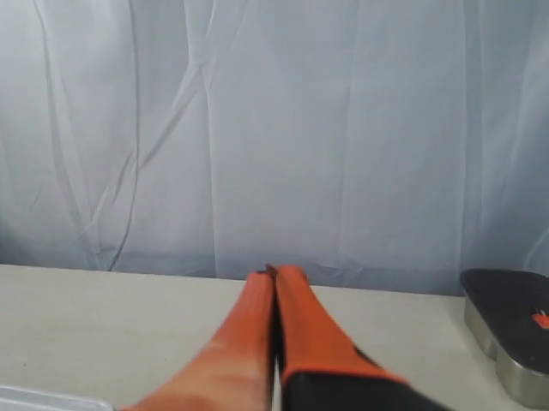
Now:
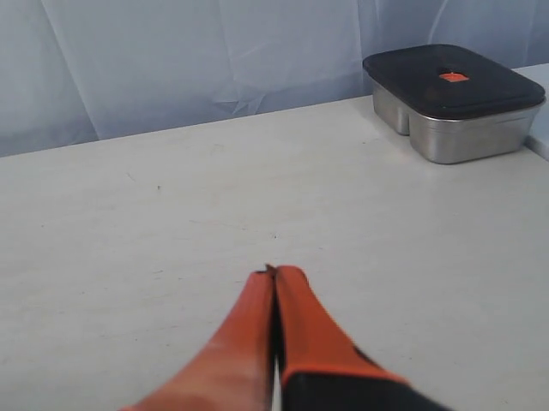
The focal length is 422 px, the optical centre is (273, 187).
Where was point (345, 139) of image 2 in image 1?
[432, 344]
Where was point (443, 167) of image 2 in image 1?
[522, 409]
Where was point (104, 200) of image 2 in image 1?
hidden
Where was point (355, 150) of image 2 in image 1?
[441, 361]
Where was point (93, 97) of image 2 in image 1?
[222, 239]
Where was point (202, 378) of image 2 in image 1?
on the gripper
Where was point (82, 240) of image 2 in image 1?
hidden
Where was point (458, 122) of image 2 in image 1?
[542, 376]
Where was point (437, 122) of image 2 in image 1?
[522, 369]
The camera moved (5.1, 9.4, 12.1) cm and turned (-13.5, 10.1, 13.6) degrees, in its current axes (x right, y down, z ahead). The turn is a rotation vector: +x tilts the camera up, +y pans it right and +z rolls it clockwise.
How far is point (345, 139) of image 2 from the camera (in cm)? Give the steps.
In image 1: (432, 344)
Lens distortion: small
Corrected for the turn = (432, 344) rotated by (13.5, -10.1, -13.6) degrees = (364, 205)
Disparity in y = 205 - 139 = 66 px
Pixels from centre = 205 - 187 = 18 px
Depth = (focal length * move down - pixels from centre * move ahead) / disparity = (422 * 9.4 - 18 * 12.1) / 66 = (3966.8 - 217.8) / 66 = 3749 / 66 = 56.8 cm
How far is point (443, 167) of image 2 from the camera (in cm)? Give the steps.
In image 1: (522, 409)
Lens distortion: small
Corrected for the turn = (522, 409) rotated by (13.5, -10.1, -13.6) degrees = (444, 237)
Disparity in y = 237 - 167 = 70 px
Pixels from centre = 237 - 187 = 50 px
Depth = (focal length * move down - pixels from centre * move ahead) / disparity = (422 * 9.4 - 50 * 12.1) / 70 = (3966.8 - 605) / 70 = 3361.8 / 70 = 48.0 cm
